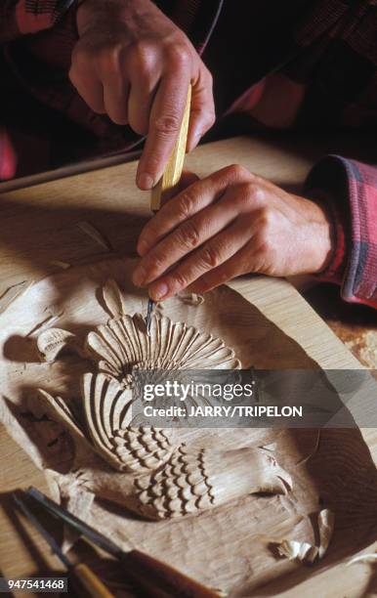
Estimate how far from the lens the wood shaving at [308, 548] is. Answer in inches. 23.7
Please give distance of the wood shaving at [308, 548] from the metal chisel blade at [75, 523]. Answer in inches. 5.8
